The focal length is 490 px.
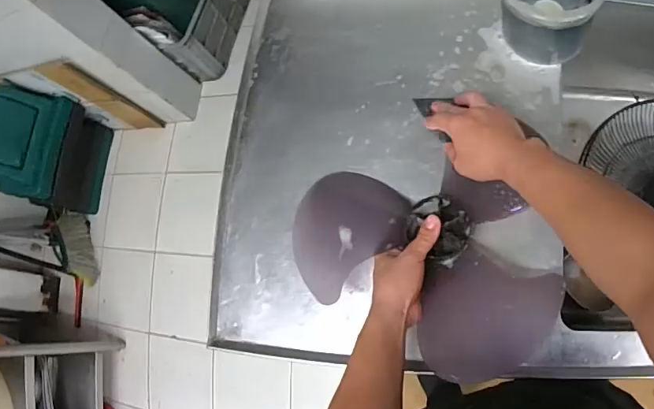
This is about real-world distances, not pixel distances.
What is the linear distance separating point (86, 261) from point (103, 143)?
17.02 inches

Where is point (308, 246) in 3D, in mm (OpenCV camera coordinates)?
(-25, 53, 621)

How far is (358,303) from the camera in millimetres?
633

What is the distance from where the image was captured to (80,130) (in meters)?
1.55

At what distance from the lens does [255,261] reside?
68.4cm

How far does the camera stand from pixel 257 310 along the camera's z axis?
26.29 inches

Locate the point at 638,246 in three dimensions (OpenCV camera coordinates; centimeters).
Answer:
(23.9, 3.2, 31.8)

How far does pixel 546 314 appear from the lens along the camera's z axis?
0.51 metres

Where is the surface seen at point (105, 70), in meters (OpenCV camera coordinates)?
(-0.684, -0.391, 1.306)

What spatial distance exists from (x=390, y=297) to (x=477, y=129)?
0.21 metres

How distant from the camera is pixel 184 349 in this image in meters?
1.51

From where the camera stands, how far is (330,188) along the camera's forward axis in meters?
0.66

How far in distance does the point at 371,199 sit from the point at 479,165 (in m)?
0.16

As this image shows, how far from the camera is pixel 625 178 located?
0.83 meters

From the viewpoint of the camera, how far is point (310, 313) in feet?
2.10

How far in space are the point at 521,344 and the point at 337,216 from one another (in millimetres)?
280
